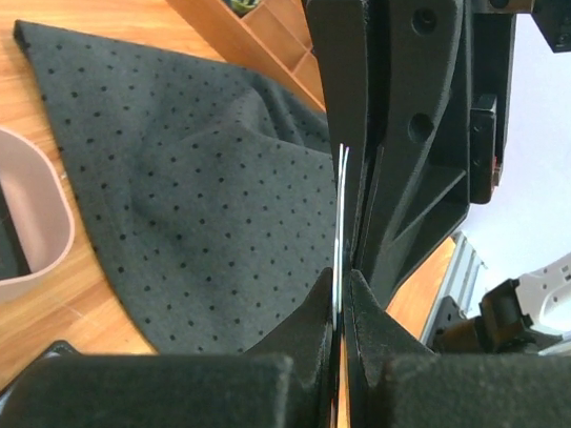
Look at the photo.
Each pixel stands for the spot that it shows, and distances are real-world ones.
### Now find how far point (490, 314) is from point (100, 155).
It comes to 0.440 m.

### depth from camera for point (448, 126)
I'd say 0.164 m.

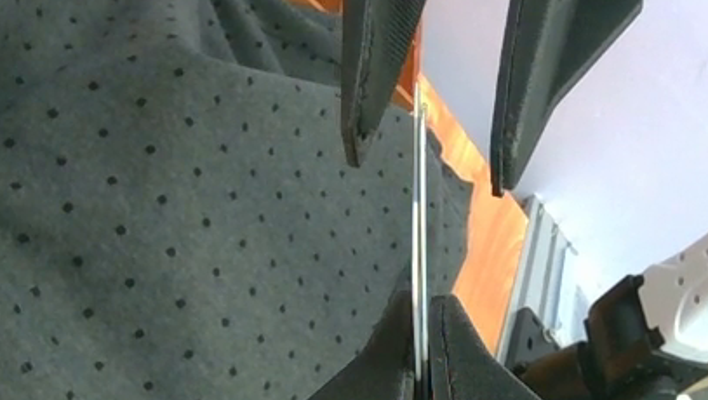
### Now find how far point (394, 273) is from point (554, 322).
It comes to 0.316 m.

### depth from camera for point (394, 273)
I'd say 0.465 m.

